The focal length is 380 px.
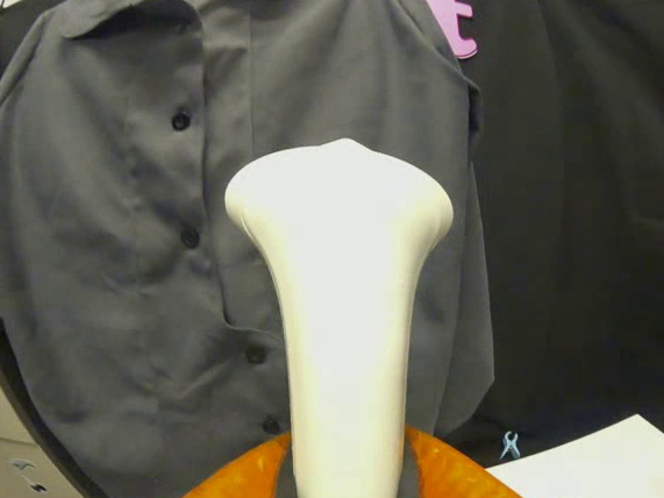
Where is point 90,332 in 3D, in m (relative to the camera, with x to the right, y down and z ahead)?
(-0.213, 0.078, 0.269)

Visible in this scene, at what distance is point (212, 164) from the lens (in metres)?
0.27

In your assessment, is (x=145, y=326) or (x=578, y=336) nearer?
(x=145, y=326)

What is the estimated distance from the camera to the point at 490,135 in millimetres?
886

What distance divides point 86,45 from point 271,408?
1.412 feet

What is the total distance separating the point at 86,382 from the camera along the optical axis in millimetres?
267

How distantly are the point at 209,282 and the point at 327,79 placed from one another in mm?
208

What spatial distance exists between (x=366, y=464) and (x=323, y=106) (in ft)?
0.92

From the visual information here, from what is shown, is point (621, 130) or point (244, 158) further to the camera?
point (621, 130)

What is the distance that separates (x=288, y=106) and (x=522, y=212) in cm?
84.5

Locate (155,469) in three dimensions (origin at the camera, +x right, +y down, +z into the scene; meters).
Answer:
(-0.175, 0.237, 0.268)

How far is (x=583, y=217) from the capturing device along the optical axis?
2.714 ft

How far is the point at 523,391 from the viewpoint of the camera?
1.01 m

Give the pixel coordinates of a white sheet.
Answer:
[620,479]

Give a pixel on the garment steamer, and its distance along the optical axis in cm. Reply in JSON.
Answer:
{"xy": [341, 312], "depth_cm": 11.8}

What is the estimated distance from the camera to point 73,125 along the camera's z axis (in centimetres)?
25.6

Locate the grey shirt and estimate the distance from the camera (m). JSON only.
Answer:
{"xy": [119, 229], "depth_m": 0.269}

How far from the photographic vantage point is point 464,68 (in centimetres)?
84.8

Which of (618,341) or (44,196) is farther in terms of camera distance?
(618,341)

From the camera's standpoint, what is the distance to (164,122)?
0.27m
